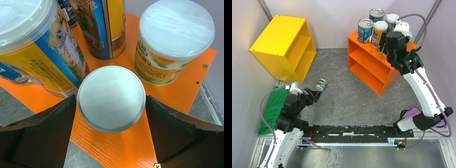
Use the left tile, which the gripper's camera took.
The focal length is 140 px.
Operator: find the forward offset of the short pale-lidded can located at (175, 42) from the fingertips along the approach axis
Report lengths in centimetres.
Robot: 3.2
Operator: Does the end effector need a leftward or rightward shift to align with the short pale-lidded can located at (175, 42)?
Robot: right
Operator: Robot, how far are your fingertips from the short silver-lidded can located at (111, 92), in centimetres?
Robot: 2.2
